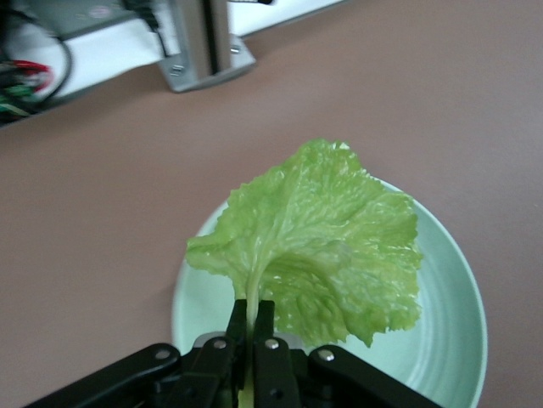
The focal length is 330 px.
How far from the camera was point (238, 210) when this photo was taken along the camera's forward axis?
16.9cm

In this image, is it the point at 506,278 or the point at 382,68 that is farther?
the point at 382,68

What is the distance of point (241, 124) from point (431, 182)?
16.9cm

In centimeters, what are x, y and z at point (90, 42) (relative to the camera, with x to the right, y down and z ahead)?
(-17.6, -15.7, 31.2)

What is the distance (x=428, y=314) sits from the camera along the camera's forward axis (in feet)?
0.75

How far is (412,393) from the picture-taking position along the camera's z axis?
0.313 feet

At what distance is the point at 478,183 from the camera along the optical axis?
279 millimetres

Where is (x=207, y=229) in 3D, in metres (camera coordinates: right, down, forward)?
(-0.048, 0.016, 0.236)

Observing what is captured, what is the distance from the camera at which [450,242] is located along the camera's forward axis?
0.23 meters

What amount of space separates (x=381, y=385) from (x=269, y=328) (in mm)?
51

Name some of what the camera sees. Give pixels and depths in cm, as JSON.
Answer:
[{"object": "leaf", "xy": [327, 242], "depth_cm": 15.4}, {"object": "plate", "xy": [449, 340], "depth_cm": 22.0}]

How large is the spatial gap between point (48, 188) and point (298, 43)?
0.851ft

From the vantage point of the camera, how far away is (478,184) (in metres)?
0.28

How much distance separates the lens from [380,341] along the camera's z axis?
214mm

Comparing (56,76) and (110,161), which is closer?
(110,161)

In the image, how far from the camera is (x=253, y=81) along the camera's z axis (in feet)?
1.00

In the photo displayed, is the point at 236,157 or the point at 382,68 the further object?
the point at 382,68

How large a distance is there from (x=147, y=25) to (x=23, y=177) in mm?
184
